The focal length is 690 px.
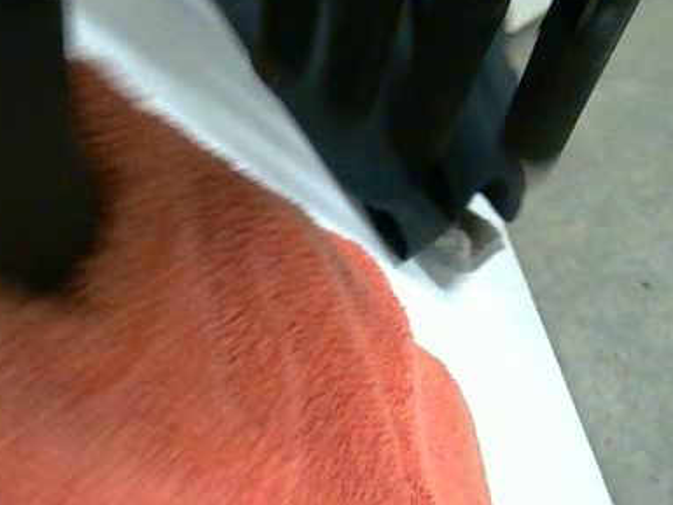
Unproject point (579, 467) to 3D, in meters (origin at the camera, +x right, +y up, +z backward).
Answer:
(0.191, -0.170, -0.560)

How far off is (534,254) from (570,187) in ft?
0.261

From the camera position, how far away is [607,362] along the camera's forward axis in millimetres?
650

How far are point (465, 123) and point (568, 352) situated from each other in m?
0.346

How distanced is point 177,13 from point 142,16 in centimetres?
3.3

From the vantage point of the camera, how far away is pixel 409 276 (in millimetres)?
422

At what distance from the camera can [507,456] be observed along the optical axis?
16.60 inches

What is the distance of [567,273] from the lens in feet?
2.314

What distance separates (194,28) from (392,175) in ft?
0.488

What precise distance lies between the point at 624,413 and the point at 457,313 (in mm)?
252

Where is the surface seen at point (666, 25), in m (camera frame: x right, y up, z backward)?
(0.344, 0.238, -0.747)

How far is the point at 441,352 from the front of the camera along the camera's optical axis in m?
0.408

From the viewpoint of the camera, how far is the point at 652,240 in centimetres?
66.8

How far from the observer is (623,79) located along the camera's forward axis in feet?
2.469

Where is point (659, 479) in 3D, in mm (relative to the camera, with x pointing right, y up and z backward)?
(265, -187, -590)

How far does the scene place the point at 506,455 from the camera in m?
0.420

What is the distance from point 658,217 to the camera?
2.212ft
